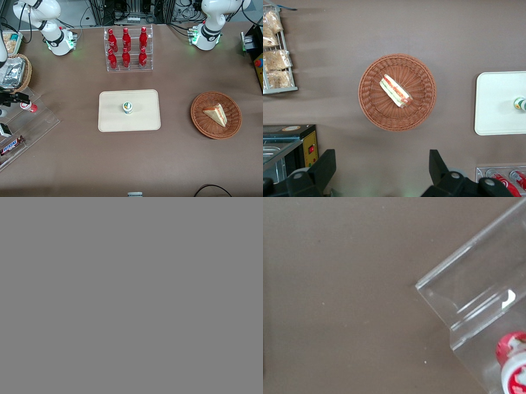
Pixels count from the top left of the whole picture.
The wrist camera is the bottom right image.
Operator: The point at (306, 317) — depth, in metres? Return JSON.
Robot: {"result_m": 0.524}
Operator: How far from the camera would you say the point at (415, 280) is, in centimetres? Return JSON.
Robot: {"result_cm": 47.9}
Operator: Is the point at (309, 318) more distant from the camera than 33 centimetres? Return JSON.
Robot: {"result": true}
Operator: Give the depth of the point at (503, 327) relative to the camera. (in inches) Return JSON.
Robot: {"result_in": 15.1}
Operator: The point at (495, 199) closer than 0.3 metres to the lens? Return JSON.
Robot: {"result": false}
